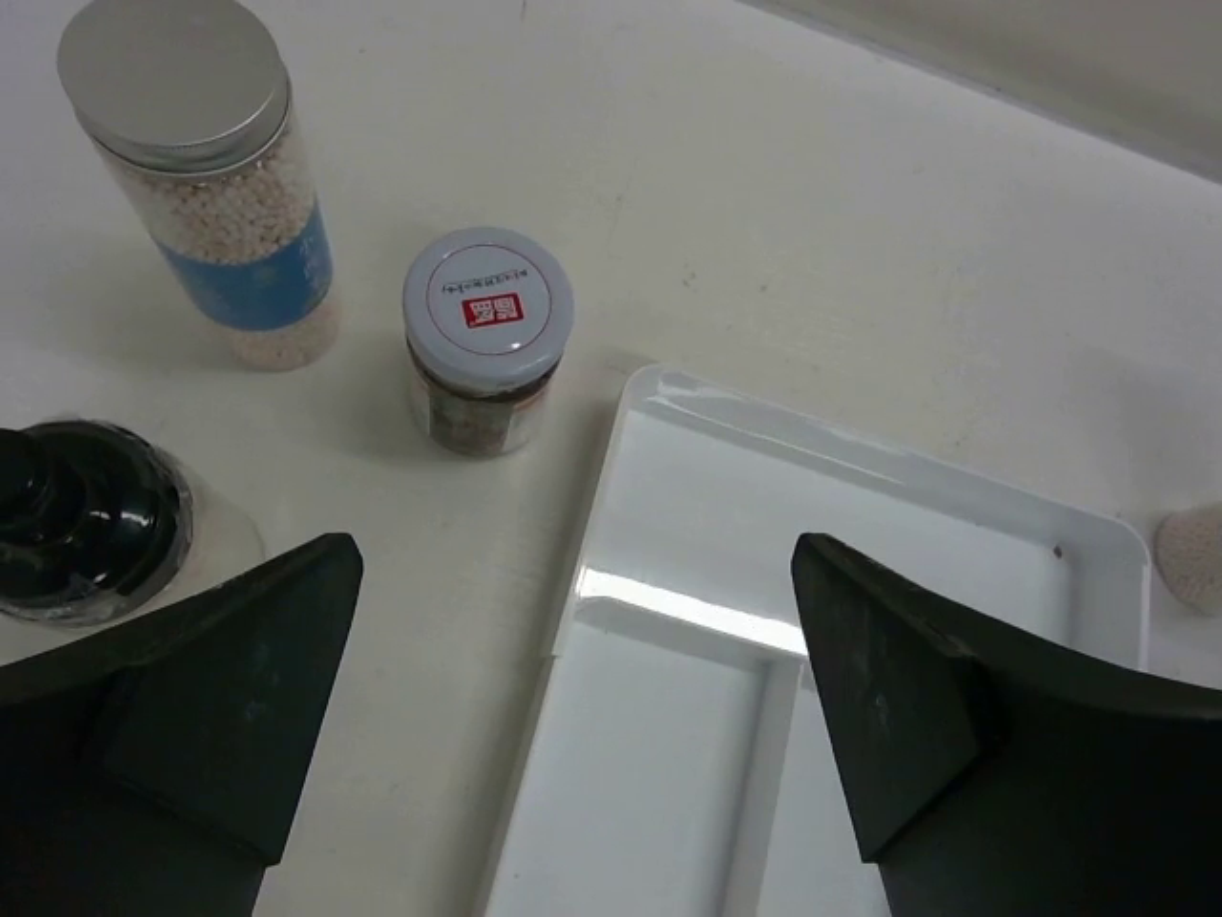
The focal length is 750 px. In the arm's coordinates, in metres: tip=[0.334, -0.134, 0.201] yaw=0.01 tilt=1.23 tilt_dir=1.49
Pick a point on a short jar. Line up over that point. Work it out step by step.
Short jar: pixel (487, 342)
Spot straight below the gripper: (484, 646)
Error right in the image ≈ -0.012 m
Error up in the image ≈ 0.095 m
Image right, in the arm's axes = (cos(yaw), sin(yaw)) = (cos(0.01), sin(0.01)) = (1.000, 0.010)
Image up, in the arm's axes = (-sin(yaw), cos(yaw)) = (-0.010, 1.000)
Move = error right × image right + error up × image up = -0.012 × (1.000, 0.010) + 0.095 × (-0.010, 1.000) = (-0.013, 0.095) m
New position = tip + move = (0.334, -0.134) + (-0.013, 0.095) = (0.321, -0.039) m
Distance to move = √((-0.013)² + 0.095²) = 0.096 m
Lined up before the move (within 0.02 m)? 0.096 ≥ 0.02, so no
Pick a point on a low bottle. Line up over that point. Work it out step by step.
Low bottle: pixel (86, 526)
Spot straight below the gripper: (484, 646)
Error right in the image ≈ -0.117 m
Error up in the image ≈ 0.017 m
Image right, in the arm's axes = (cos(yaw), sin(yaw)) = (cos(0.01), sin(0.01)) = (1.000, 0.010)
Image up, in the arm's axes = (-sin(yaw), cos(yaw)) = (-0.010, 1.000)
Move = error right × image right + error up × image up = -0.117 × (1.000, 0.010) + 0.017 × (-0.010, 1.000) = (-0.117, 0.016) m
New position = tip + move = (0.334, -0.134) + (-0.117, 0.016) = (0.217, -0.118) m
Distance to move = √((-0.117)² + 0.016²) = 0.118 m
Lined up before the move (within 0.02 m)? 0.118 ≥ 0.02, so no
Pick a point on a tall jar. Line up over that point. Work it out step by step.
Tall jar: pixel (210, 191)
Spot straight below the gripper: (484, 646)
Error right in the image ≈ -0.099 m
Error up in the image ≈ 0.118 m
Image right, in the arm's axes = (cos(yaw), sin(yaw)) = (cos(0.01), sin(0.01)) = (1.000, 0.010)
Image up, in the arm's axes = (-sin(yaw), cos(yaw)) = (-0.010, 1.000)
Move = error right × image right + error up × image up = -0.099 × (1.000, 0.010) + 0.118 × (-0.010, 1.000) = (-0.100, 0.117) m
New position = tip + move = (0.334, -0.134) + (-0.100, 0.117) = (0.234, -0.017) m
Distance to move = √((-0.100)² + 0.117²) = 0.154 m
Lined up before the move (within 0.02 m)? 0.154 ≥ 0.02, so no
